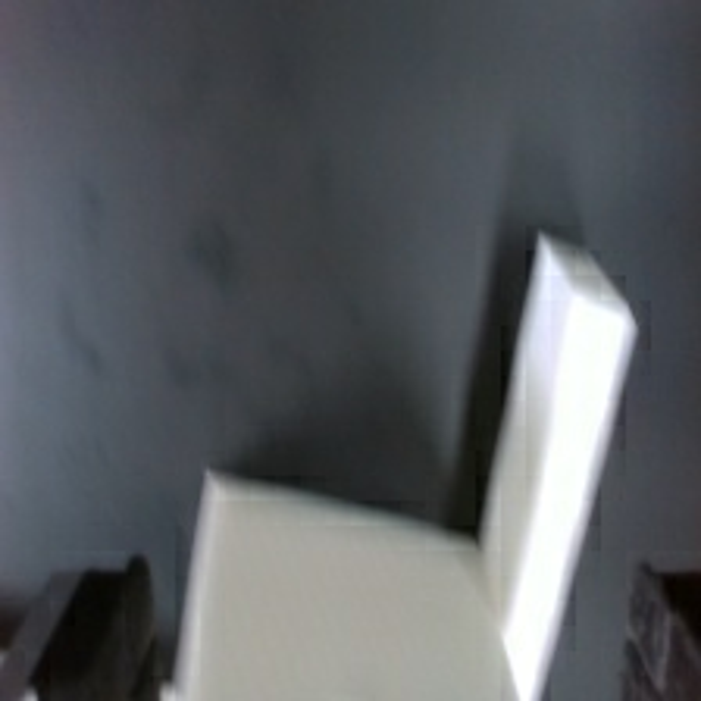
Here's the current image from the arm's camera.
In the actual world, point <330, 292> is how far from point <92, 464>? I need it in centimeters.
They're about 10.6 cm apart.

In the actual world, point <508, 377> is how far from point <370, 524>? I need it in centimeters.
They're about 6.9 cm apart.

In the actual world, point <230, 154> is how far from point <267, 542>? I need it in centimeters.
They're about 8.6 cm apart.

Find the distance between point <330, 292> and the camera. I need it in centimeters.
The depth is 19.4 cm.

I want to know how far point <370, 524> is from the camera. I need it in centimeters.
21.8 cm.

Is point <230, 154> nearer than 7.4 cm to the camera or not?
No.

